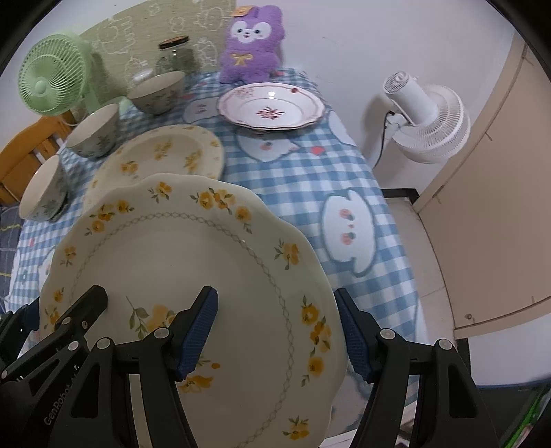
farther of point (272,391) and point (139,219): point (139,219)
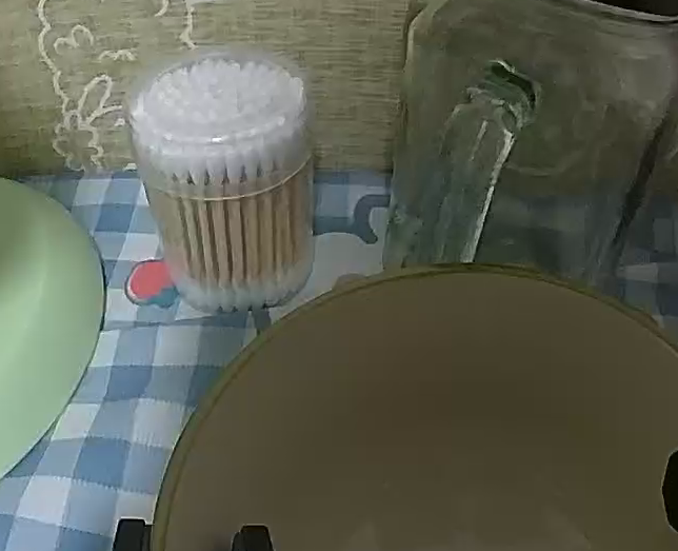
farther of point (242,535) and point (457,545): point (457,545)
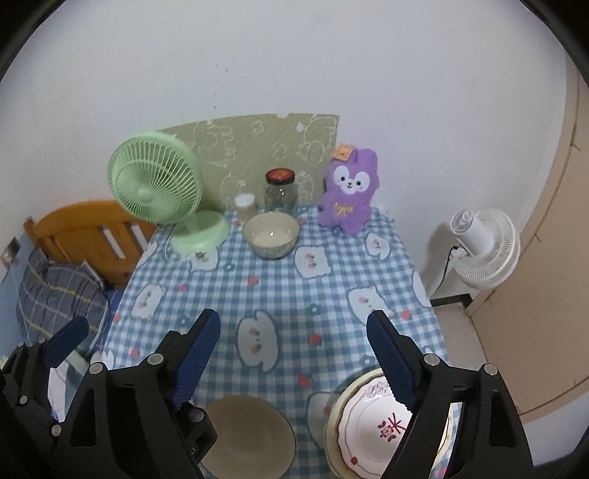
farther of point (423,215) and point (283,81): point (423,215)
